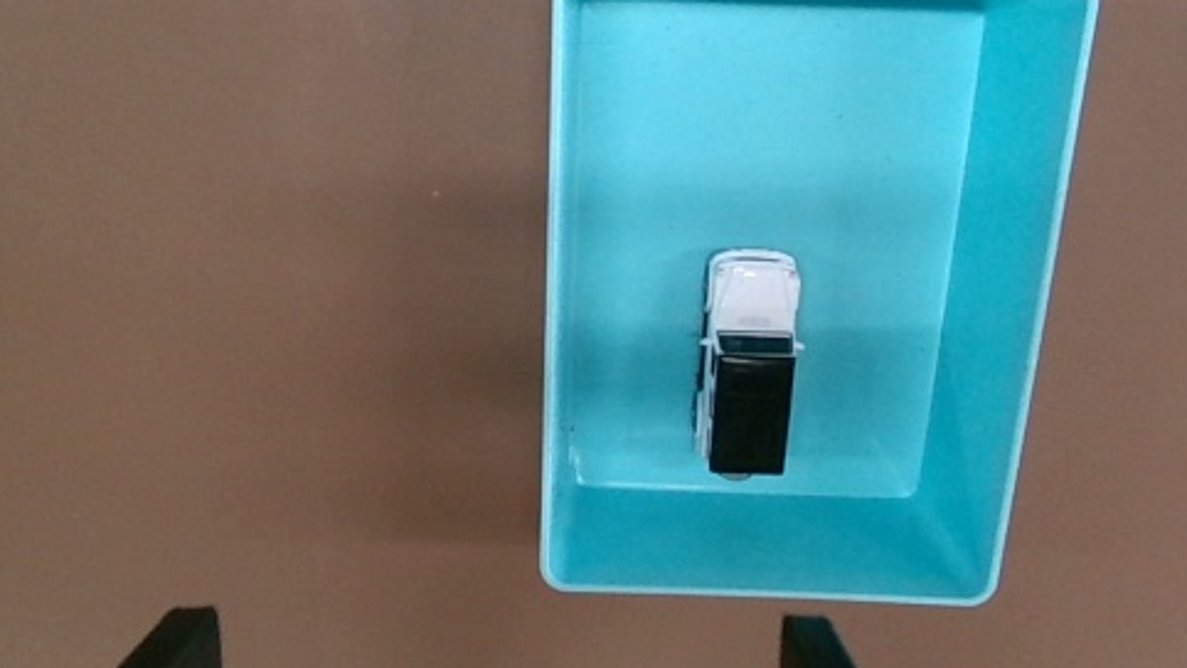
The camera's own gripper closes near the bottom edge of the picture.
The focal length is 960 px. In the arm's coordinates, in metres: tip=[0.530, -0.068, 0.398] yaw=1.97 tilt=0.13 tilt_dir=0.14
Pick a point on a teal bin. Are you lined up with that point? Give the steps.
Teal bin: at (865, 122)
Going straight down, the gripper lands at: (565, 253)
Offset right in the picture ~ 0.166 m
Offset up in the picture ~ 0.059 m
Picture right, in the arm's axes = (cos(yaw), sin(yaw)) = (cos(1.97), sin(1.97)) = (-0.389, 0.921)
Picture up, in the arm's axes = (-sin(yaw), cos(yaw)) = (-0.921, -0.389)
Move = offset right * picture right + offset up * picture up = 0.166 * (-0.389, 0.921) + 0.059 * (-0.921, -0.389) = (-0.119, 0.130) m
Target = tip + move = (0.530, -0.068) + (-0.119, 0.130) = (0.411, 0.062) m
Distance to move = sqrt((-0.119)**2 + 0.130**2) = 0.176 m
Lined up (within 0.02 m)? 0.176 >= 0.02, so no
